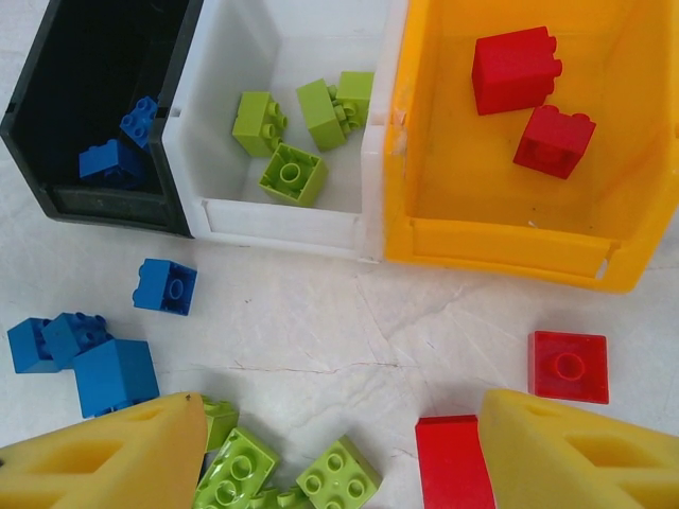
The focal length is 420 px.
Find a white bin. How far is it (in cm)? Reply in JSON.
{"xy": [274, 47], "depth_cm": 30.8}
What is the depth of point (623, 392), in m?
0.211
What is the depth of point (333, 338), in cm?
25.4
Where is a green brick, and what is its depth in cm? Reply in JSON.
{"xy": [295, 174], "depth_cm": 26.8}
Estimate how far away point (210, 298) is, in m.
0.280
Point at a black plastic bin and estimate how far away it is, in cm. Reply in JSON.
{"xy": [100, 55], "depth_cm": 31.0}
